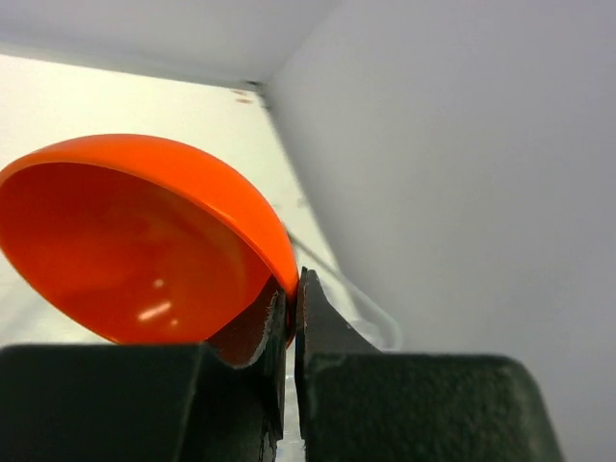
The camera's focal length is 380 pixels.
(1) From where this photo was taken, how far away is the spot at pixel x=417, y=205?
Solution: Approx. 0.621 meters
(2) At which pixel can you see the bowl, and how far away, in meters? Not visible? Then just say none.
Solution: x=136, y=242, 0.160 meters
